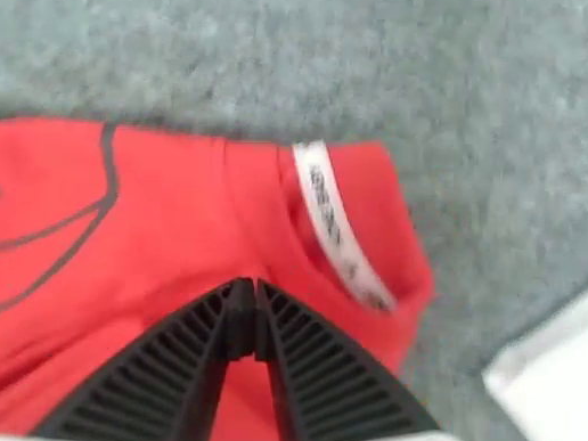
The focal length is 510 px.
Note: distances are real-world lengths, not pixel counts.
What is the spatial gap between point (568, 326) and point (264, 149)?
0.124 m

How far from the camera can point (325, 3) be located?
0.595ft

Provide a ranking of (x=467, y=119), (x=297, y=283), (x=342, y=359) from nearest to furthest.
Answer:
(x=342, y=359), (x=297, y=283), (x=467, y=119)

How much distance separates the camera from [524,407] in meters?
0.182

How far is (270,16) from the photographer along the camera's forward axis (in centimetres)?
17.9

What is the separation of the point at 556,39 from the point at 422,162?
2.76 inches

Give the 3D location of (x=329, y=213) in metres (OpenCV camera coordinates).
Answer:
(0.012, -0.002, 0.165)

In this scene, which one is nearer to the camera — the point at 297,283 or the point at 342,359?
the point at 342,359

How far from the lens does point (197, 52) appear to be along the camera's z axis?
6.91 inches

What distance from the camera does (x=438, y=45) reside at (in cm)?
18.8

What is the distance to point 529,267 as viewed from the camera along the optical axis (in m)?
0.195

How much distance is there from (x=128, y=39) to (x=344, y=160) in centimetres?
8.4

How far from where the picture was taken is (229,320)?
0.387ft

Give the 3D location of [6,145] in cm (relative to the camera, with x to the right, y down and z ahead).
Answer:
(-9.3, -2.4, 16.3)

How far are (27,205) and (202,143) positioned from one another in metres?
0.059

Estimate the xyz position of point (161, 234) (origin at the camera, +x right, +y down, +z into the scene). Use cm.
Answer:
(-4.4, 0.4, 16.8)

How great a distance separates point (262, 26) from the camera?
7.03 inches

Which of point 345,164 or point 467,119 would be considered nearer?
point 345,164

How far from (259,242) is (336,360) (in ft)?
0.244

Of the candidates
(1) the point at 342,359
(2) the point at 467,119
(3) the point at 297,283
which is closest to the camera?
(1) the point at 342,359

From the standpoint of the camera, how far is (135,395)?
8.9 cm

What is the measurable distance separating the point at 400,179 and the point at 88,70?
11.5cm

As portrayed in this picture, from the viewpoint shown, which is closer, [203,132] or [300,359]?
[300,359]
